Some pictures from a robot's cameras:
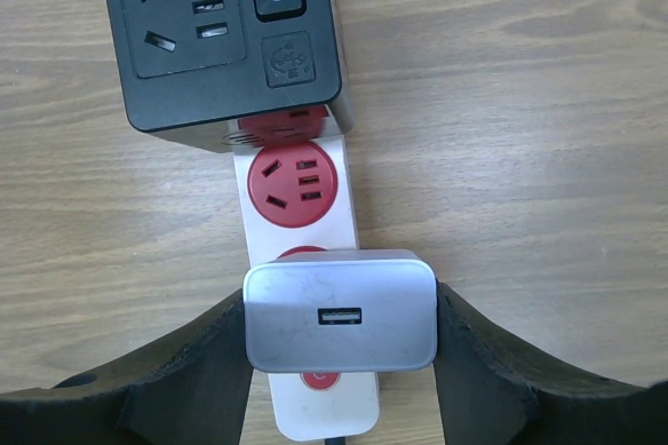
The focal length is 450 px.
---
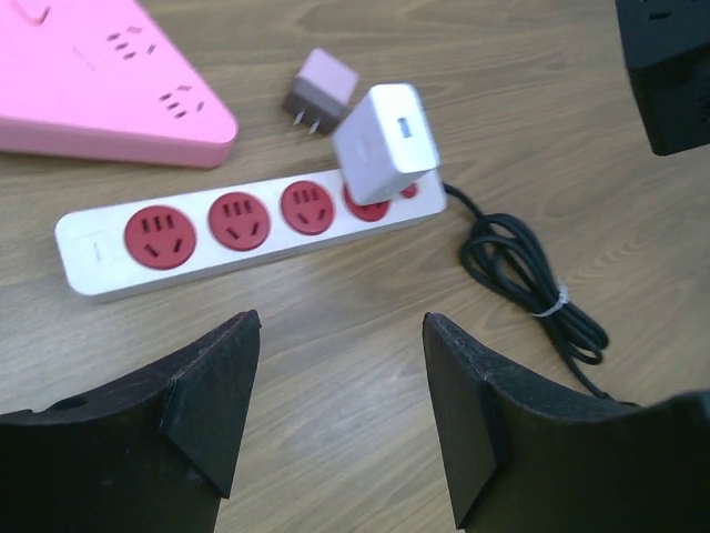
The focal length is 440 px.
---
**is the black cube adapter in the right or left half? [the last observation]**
Right

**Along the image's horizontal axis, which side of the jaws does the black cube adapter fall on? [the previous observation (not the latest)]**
Left

